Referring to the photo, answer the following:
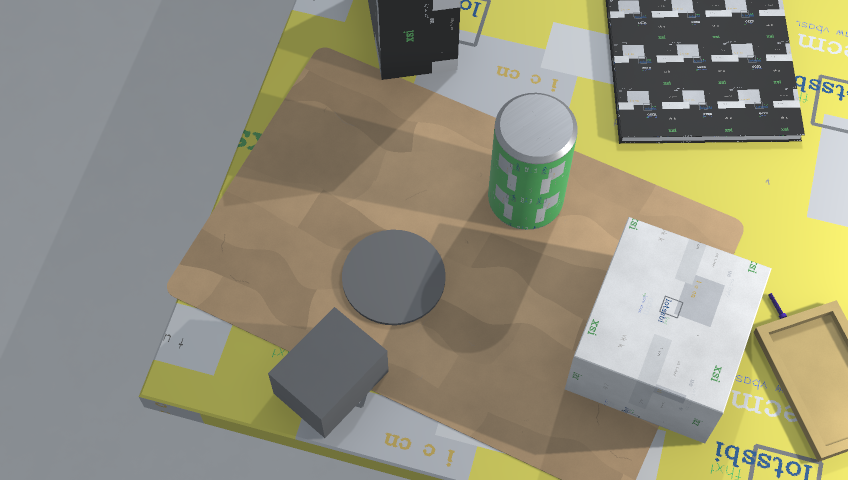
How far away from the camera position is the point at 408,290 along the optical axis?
1134 millimetres

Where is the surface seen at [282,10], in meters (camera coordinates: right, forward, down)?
(-0.254, 2.425, -0.412)

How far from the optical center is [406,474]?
108.4 centimetres

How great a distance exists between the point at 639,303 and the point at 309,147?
1.099 ft

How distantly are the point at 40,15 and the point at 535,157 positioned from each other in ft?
5.257

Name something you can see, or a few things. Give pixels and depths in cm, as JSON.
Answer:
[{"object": "can", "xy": [531, 160], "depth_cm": 105.8}, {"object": "box", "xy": [668, 330], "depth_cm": 104.4}]

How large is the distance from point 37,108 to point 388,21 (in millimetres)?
1339

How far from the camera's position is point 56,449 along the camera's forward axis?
2.057 meters

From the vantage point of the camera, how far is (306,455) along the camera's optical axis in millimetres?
2054

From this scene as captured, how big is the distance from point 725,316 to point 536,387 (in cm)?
16.3

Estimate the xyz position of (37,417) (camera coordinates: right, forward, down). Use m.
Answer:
(-0.596, 2.080, 0.274)

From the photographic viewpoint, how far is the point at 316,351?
3.492 feet

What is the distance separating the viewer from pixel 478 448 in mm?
1078

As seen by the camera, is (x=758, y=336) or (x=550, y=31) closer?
(x=758, y=336)

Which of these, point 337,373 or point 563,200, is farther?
point 563,200

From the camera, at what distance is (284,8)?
242.7cm

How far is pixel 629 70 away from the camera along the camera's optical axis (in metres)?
1.226

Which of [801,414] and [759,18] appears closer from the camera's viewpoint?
[801,414]
